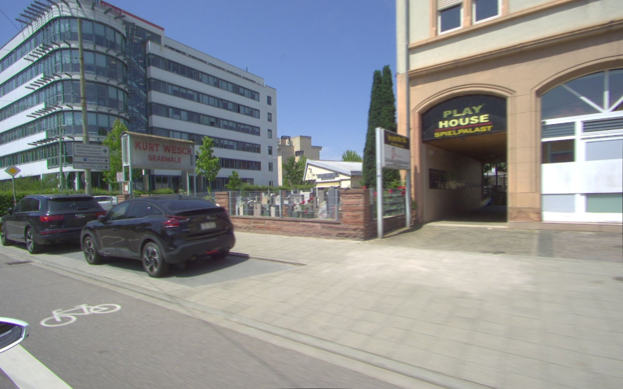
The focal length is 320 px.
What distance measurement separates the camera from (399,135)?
1092 centimetres

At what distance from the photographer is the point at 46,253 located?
9495 mm

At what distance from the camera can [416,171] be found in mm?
10638

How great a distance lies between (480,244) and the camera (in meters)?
7.50

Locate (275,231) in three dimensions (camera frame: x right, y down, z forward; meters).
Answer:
(-1.18, 0.96, 10.25)

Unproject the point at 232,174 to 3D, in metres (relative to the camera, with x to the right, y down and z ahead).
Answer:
(-13.35, -4.22, 53.72)

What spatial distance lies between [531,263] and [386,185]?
5510 millimetres

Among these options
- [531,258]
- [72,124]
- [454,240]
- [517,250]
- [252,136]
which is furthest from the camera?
[252,136]

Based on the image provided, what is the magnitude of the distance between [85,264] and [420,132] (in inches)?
405

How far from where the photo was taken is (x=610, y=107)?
26.2 ft

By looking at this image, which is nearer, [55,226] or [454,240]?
[454,240]

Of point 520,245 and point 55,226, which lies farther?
point 55,226

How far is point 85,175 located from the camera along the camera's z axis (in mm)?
40069

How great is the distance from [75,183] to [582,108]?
137ft

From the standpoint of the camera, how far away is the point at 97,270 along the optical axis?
7.05 metres

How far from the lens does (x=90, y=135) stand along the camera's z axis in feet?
111

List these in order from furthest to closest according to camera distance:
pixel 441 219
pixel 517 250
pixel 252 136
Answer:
pixel 252 136
pixel 441 219
pixel 517 250

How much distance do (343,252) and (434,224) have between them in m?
4.79

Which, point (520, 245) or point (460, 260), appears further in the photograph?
point (520, 245)

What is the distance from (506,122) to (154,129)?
1688 inches

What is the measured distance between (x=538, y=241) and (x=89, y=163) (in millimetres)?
22845

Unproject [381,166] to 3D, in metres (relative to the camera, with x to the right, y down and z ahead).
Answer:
(1.90, -0.89, 8.63)

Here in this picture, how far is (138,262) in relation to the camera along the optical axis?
7780 mm
